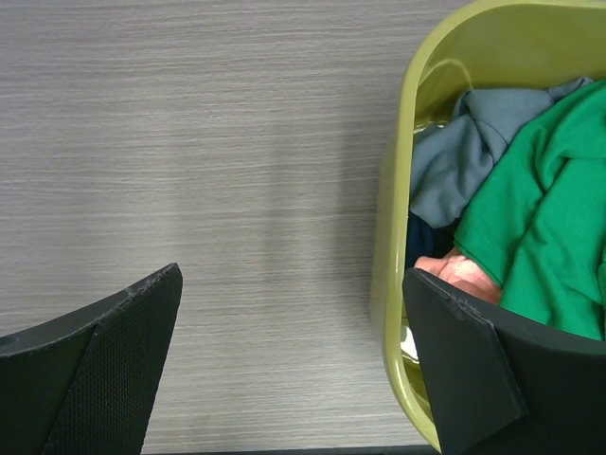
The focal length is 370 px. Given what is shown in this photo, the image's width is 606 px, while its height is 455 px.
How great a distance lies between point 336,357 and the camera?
359 mm

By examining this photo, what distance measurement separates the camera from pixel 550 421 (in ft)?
0.218

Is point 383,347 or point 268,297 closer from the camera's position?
point 383,347

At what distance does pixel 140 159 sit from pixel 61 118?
0.317ft

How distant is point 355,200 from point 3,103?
379 mm

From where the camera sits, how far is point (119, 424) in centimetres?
9.6

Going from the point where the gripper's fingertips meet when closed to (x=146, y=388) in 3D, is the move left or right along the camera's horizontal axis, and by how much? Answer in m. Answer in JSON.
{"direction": "left", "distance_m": 0.045}

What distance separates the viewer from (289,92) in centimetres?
38.4

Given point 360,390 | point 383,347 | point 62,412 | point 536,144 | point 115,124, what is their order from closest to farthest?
point 62,412, point 383,347, point 536,144, point 360,390, point 115,124

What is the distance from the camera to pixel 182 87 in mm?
385

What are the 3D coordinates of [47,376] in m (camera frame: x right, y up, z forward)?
(-0.047, -0.027, 0.068)

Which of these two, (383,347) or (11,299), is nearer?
(383,347)

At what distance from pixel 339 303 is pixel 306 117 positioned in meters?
0.191

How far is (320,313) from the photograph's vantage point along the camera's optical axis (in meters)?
0.363

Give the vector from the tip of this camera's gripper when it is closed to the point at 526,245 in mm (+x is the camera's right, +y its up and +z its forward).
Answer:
(158, 7, 106)

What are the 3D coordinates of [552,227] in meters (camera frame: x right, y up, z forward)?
(0.175, 0.001, 0.259)

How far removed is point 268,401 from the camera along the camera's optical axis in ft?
1.164

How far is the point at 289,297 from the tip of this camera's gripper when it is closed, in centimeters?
22.0

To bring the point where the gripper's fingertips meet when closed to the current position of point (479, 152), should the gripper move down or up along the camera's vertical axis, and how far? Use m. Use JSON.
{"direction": "up", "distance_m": 0.078}

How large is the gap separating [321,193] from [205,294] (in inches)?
5.95

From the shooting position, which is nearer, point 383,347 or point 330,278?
point 383,347

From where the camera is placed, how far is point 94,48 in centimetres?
38.9

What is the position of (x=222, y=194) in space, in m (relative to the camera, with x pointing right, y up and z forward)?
(-0.081, 0.035, 0.374)

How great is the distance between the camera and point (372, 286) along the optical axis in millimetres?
358

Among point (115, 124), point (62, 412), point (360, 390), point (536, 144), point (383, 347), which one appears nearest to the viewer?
point (62, 412)

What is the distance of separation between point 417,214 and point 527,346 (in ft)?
0.799

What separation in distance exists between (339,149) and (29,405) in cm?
34.4
